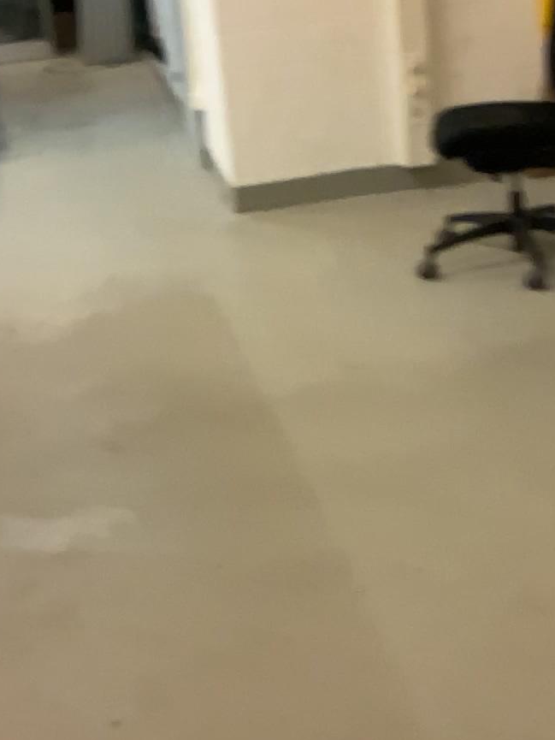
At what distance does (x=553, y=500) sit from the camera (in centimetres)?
309

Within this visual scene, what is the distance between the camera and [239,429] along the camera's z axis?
3.63 m

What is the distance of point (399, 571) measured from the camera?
2.87 meters

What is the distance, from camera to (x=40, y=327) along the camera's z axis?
4.52m

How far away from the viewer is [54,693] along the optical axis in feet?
8.44

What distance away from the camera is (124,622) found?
2.78 m

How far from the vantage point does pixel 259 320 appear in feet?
14.5

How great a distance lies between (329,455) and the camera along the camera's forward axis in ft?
11.3

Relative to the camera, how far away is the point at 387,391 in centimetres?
377
